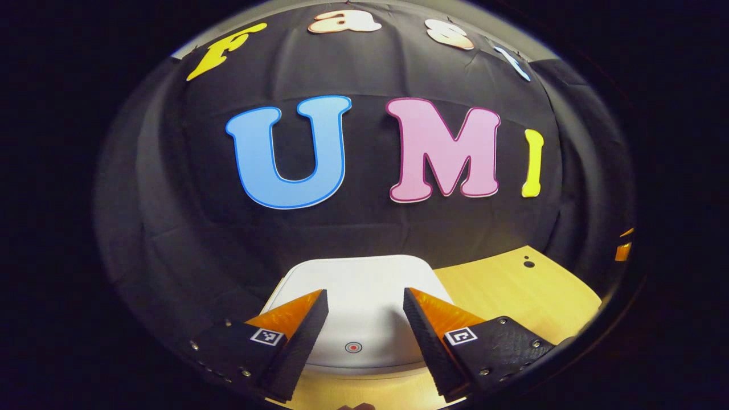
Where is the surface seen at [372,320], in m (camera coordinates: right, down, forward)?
(0.009, 0.128, 0.156)

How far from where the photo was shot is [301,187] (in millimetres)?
429

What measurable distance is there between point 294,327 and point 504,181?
653 millimetres

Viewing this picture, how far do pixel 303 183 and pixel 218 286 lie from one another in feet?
1.942

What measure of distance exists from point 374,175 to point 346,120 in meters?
0.169

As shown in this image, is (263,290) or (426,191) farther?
(263,290)

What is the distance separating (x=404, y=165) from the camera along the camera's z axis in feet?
1.413

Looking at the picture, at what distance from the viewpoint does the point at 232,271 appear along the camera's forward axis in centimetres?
52.3

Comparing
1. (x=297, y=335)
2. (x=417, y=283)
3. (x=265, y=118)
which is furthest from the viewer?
(x=265, y=118)

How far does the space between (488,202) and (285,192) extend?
60.2cm

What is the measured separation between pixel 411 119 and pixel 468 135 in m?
0.172

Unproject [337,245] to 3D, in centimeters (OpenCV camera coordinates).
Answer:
(-7.8, 11.5, 51.5)

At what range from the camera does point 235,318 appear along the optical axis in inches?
19.01

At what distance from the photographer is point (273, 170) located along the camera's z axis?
40.4 centimetres

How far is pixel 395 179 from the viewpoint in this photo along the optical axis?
1.462 ft

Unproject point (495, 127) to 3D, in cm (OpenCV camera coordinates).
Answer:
(39.7, -28.4, 39.0)

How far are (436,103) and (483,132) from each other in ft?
0.551

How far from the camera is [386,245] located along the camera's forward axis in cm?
52.8

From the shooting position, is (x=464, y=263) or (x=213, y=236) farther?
(x=464, y=263)

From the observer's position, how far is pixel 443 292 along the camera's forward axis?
18.4 cm

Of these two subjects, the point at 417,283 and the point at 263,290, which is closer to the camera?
the point at 417,283

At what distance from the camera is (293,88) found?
0.332 m

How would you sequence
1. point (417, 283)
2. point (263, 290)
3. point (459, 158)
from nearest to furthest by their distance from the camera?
point (417, 283) < point (459, 158) < point (263, 290)
